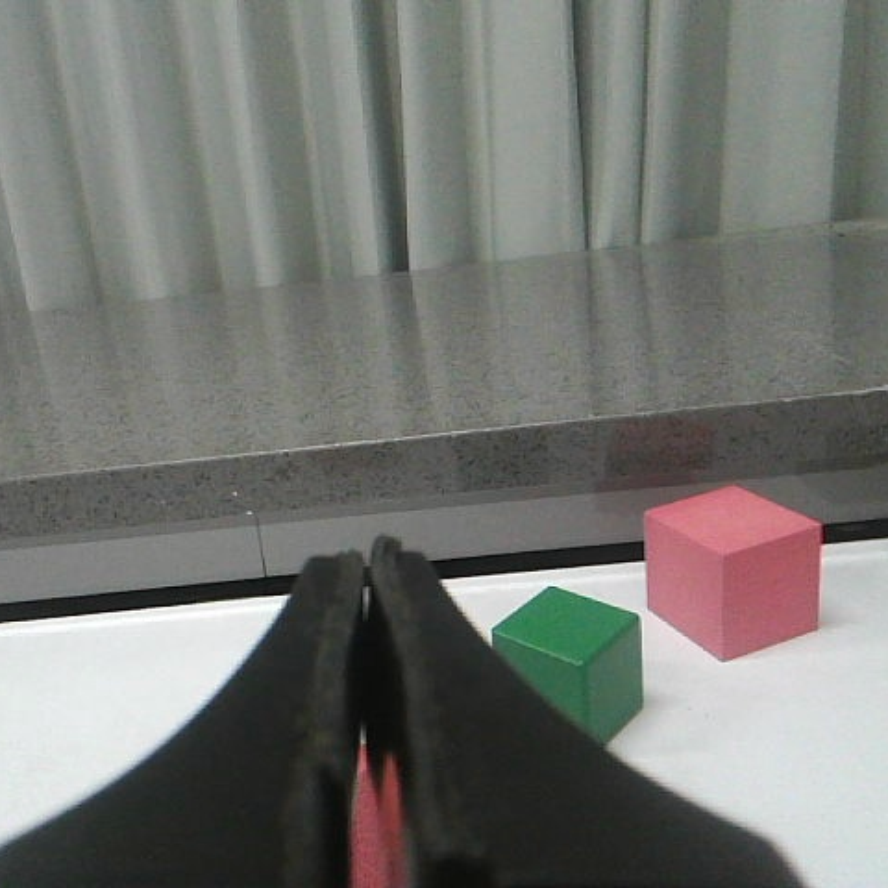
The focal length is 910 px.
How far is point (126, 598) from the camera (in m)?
0.594
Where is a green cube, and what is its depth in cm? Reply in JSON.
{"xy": [574, 646], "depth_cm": 40.2}
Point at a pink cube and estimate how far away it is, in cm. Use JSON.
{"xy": [729, 554], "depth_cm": 44.4}
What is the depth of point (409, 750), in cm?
7.5
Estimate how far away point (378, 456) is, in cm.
54.5
